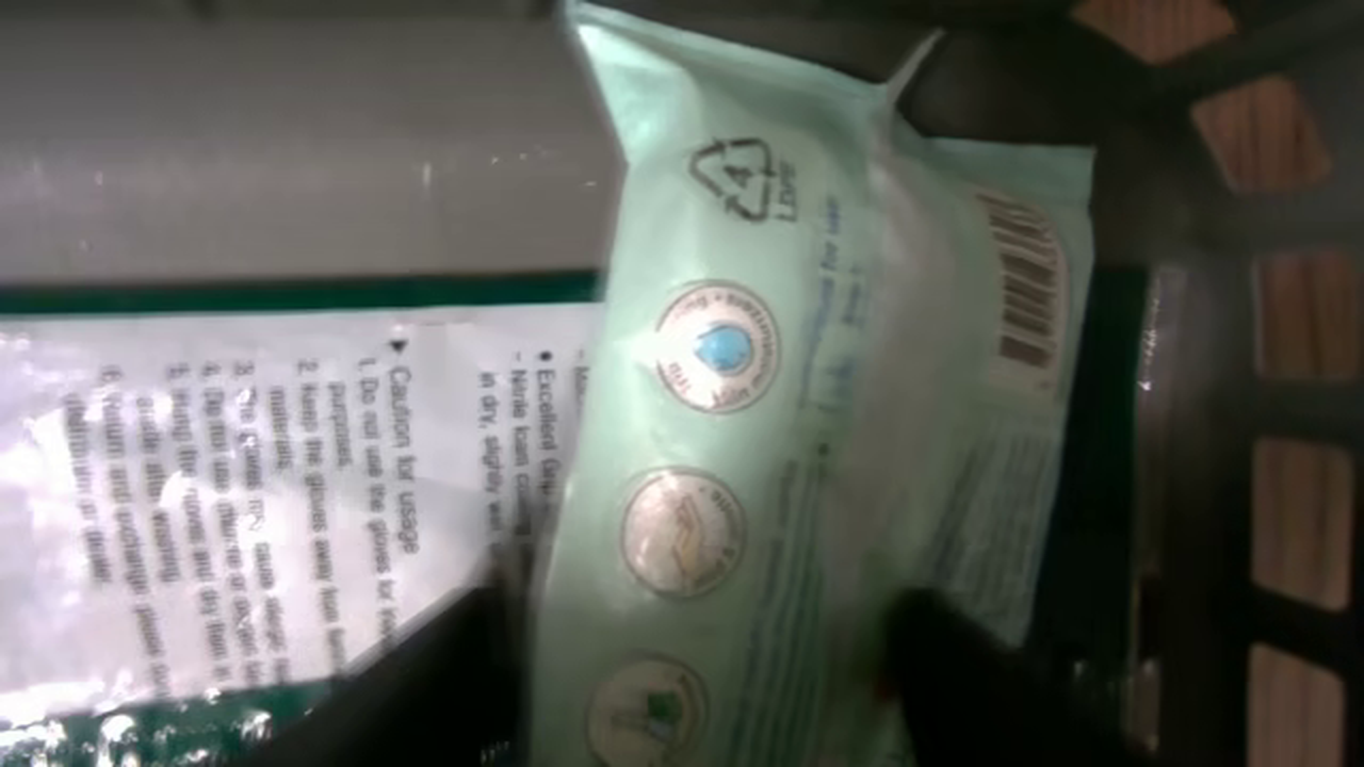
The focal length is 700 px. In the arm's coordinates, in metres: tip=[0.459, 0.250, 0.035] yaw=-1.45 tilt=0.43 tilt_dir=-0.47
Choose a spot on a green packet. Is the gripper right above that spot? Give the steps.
Green packet: at (817, 469)
Where the gripper would land: (680, 628)
Gap right in the picture ≈ 0.011 m
Gap up in the picture ≈ 0.026 m
Picture right, in the arm's axes = (cos(yaw), sin(yaw)) = (cos(-1.45), sin(-1.45)) = (0.121, -0.993)
Picture up, in the arm's axes = (-sin(yaw), cos(yaw)) = (0.993, 0.121)
Move = gap right · picture right + gap up · picture up = 0.011 · (0.121, -0.993) + 0.026 · (0.993, 0.121) = (0.027, -0.008) m
Target = tip + move = (0.459, 0.250) + (0.027, -0.008) = (0.486, 0.242) m
Length of the move = √(0.027² + (-0.008)²) = 0.028 m
Lined up (within 0.02 m)? 0.028 ≥ 0.02, so no
